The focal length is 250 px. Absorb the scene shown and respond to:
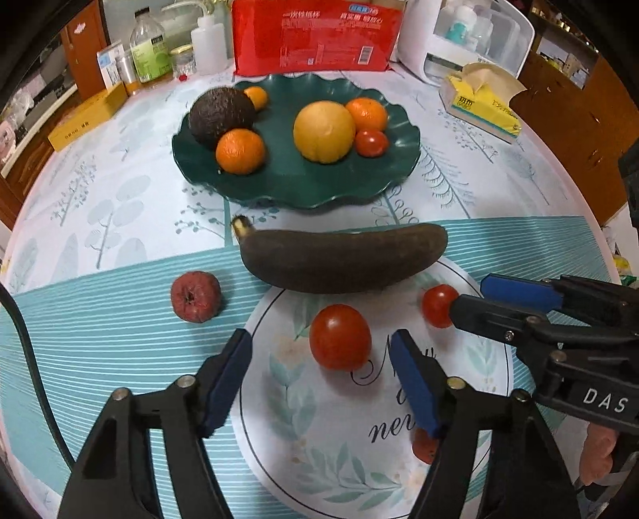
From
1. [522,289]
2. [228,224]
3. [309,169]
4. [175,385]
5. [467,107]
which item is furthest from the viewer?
[467,107]

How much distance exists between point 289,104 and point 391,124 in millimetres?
120

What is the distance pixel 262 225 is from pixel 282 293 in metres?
0.054

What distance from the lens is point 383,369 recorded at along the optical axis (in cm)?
13.6

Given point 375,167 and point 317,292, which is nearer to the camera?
point 317,292

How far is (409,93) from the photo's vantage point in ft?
1.005

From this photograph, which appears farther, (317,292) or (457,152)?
(457,152)

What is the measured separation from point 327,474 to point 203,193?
22.4 centimetres

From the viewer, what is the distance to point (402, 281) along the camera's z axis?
16.2 centimetres

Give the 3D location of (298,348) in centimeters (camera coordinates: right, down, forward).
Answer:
(-1.2, 4.5, 13.9)

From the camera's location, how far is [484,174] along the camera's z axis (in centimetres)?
22.9

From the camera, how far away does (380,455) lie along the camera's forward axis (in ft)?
0.370

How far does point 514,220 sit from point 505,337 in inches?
7.83

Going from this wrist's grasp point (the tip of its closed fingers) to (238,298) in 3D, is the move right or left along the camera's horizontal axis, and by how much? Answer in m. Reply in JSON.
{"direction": "left", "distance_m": 0.050}

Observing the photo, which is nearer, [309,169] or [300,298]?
[300,298]

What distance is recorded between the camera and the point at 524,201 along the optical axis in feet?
0.725

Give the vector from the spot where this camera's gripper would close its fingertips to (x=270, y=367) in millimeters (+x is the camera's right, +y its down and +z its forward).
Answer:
(-27, 21, 2)

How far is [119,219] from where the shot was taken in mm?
167

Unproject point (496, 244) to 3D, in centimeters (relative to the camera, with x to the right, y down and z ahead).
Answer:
(16.7, -2.4, 18.5)

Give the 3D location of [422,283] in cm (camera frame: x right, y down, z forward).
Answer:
(7.4, 0.9, 16.2)

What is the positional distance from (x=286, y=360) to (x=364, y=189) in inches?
5.05

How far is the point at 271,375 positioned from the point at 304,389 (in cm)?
2.0

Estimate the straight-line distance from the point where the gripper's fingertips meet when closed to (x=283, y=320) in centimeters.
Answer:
2.6

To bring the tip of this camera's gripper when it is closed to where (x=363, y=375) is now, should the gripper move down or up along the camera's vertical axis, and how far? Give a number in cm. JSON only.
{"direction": "down", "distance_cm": 2.7}

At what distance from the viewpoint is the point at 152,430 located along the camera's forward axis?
0.105 meters

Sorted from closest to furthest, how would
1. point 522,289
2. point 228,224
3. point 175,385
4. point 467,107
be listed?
1. point 175,385
2. point 522,289
3. point 228,224
4. point 467,107

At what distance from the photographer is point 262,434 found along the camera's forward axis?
0.115 metres
